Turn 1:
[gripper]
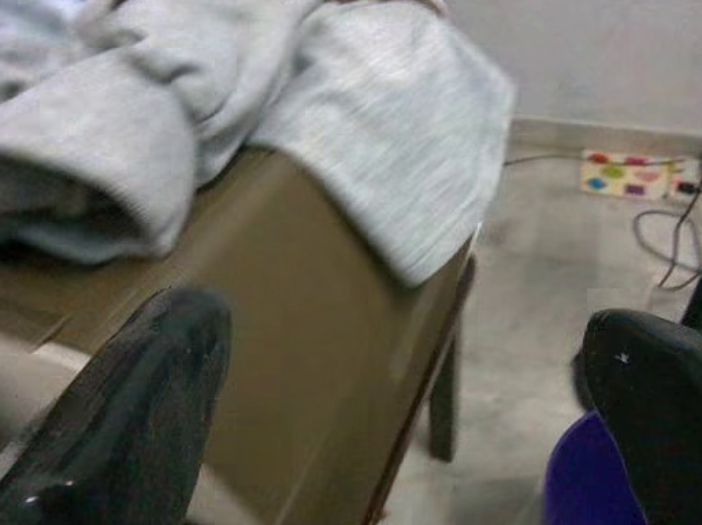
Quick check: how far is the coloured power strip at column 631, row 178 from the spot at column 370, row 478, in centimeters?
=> 123.5cm
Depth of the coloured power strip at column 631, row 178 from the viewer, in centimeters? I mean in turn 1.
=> 131.4cm
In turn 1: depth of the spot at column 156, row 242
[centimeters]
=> 20.4cm
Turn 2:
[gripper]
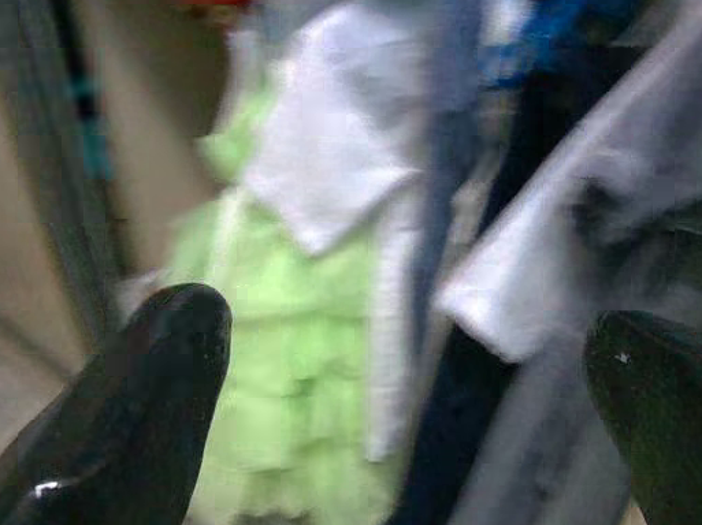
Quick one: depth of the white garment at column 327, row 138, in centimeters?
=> 52.9cm
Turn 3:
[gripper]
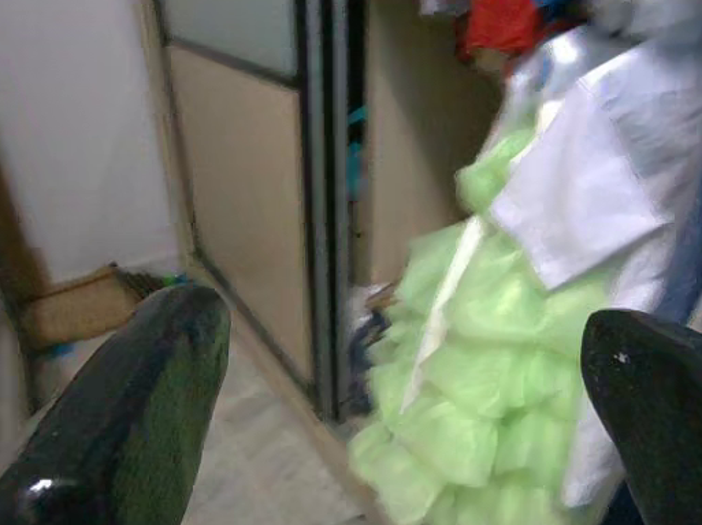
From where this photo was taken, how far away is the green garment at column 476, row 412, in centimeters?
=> 60.6cm
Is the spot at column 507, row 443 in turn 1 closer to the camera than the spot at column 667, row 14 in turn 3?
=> no
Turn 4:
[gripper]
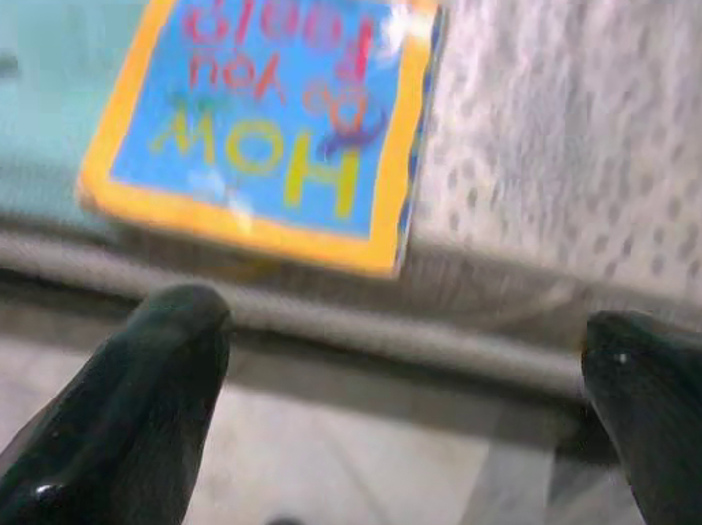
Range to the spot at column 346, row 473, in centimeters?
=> 66.2cm
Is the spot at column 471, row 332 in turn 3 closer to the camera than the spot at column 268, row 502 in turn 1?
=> no
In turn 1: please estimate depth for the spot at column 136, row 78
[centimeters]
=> 19.4cm
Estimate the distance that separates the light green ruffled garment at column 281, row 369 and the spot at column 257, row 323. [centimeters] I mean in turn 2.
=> 5.7cm
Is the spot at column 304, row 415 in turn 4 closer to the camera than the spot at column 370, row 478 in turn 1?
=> no
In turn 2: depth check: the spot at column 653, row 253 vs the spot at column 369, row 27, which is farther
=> the spot at column 369, row 27
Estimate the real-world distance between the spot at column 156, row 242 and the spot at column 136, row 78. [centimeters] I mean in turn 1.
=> 5.6cm
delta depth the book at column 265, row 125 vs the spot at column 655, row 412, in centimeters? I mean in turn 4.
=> 23.4cm
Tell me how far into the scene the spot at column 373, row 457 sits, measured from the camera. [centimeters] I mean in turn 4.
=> 66.7cm
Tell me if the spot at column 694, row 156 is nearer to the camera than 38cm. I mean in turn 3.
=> no
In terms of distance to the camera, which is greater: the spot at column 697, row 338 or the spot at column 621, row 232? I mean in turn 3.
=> the spot at column 621, row 232
